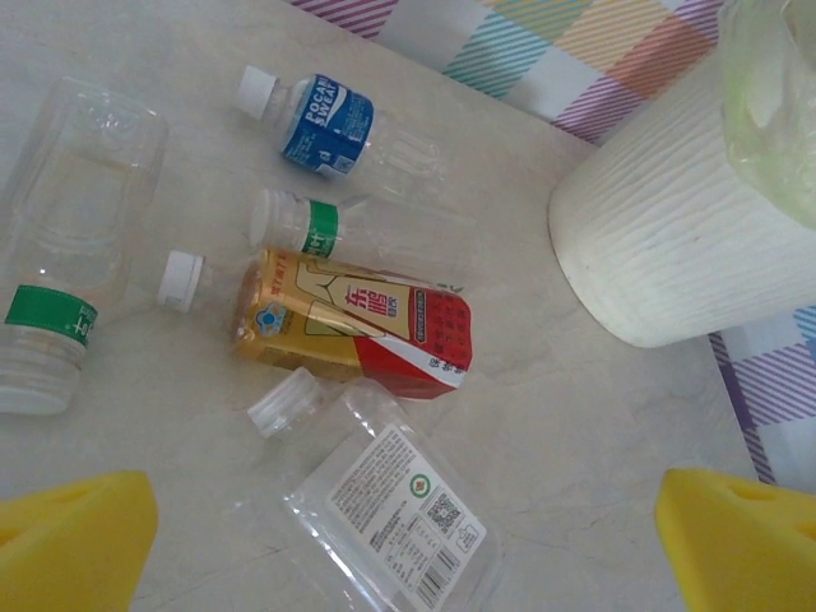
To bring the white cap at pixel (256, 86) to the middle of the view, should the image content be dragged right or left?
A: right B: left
A
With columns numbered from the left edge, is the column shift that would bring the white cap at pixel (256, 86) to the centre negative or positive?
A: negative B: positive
B
